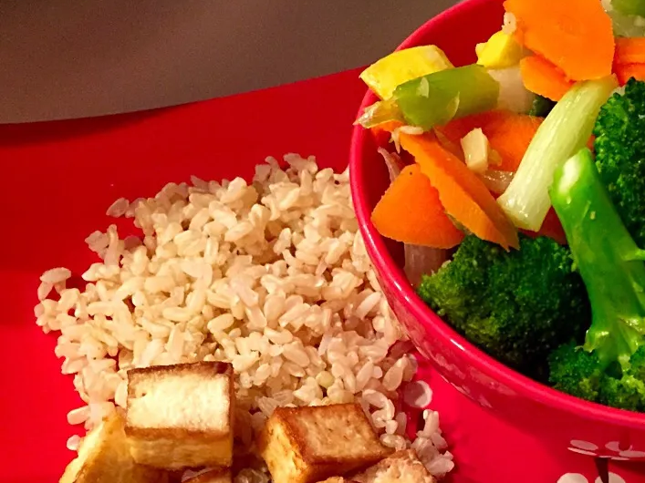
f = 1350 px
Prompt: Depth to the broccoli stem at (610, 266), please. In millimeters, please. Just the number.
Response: 294

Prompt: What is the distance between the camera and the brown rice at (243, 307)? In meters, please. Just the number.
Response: 0.348

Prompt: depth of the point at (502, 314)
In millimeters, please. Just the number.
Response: 295

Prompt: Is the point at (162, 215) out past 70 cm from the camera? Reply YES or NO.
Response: NO

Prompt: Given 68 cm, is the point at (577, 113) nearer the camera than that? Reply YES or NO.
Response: YES

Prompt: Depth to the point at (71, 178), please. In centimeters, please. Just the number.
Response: 37.4

